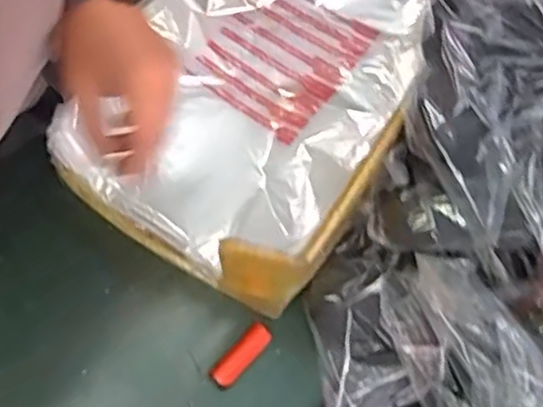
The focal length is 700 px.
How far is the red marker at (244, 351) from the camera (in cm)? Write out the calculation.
Edge pixels: (267, 327), (216, 383)
True size parallel to the image plane ≈ 7.9 cm
Size in pixels = √((267 − 216)² + (383 − 327)²) = 76 px
Depth = focal length × true size / size in pixels = 700 × 7.9 / 76 = 72.8 cm
